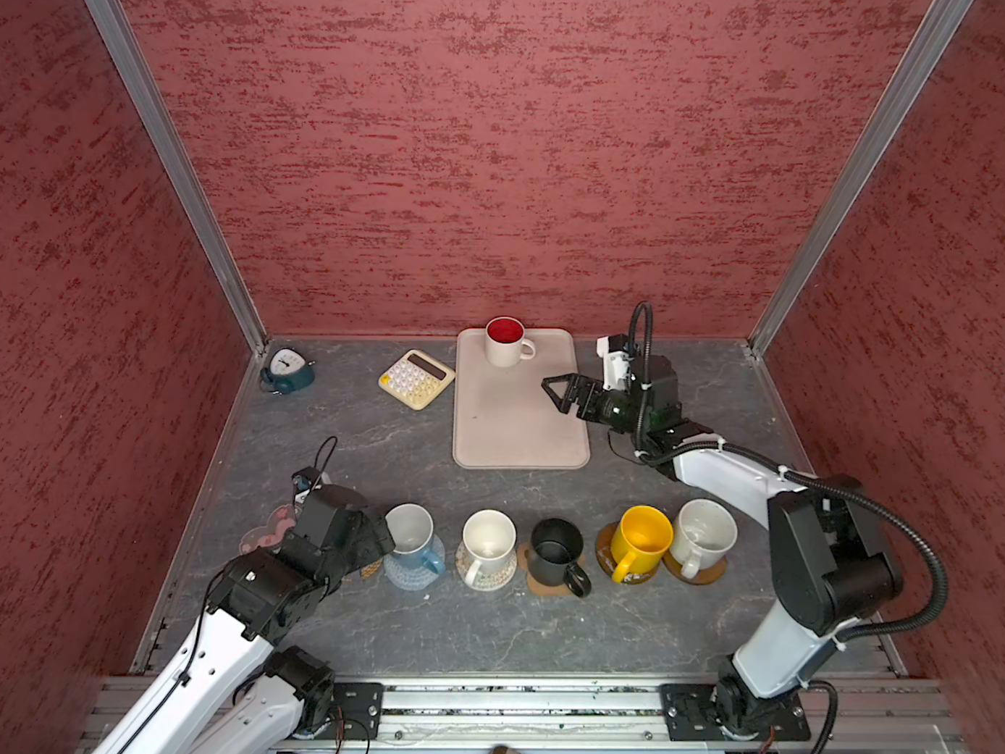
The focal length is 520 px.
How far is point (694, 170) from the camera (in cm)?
93.8
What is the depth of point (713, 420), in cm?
109.9
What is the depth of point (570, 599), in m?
0.859
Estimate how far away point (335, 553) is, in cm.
57.8
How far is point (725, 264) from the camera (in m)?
1.102
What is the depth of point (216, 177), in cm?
96.4
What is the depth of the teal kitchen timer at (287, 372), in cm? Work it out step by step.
Endpoints: (261, 372), (313, 372)
True size ≈ 10.9 cm
Apparent size = 313 − 261 = 52 px
Distance from the camera = focal length × true size ÷ apparent size = 520 × 10.9 ÷ 52 = 109.0 cm
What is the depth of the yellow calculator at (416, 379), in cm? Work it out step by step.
Endpoints: (396, 399), (436, 359)
True size ≈ 12.7 cm
Apparent size = √((436 − 396)² + (399 − 359)²) = 57 px
Distance from the camera = focal length × true size ÷ apparent size = 520 × 12.7 ÷ 57 = 115.9 cm
